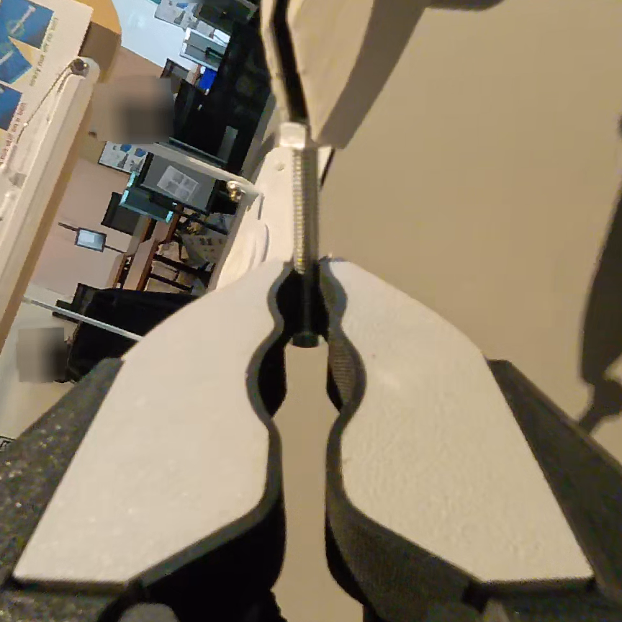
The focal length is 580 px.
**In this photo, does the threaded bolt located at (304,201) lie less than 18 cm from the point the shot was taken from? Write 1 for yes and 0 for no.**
1

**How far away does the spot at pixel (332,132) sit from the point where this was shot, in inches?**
4.0 in.

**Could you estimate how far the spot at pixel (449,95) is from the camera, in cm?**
27.0 cm.

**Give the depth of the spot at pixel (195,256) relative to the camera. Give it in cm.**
421.9 cm.

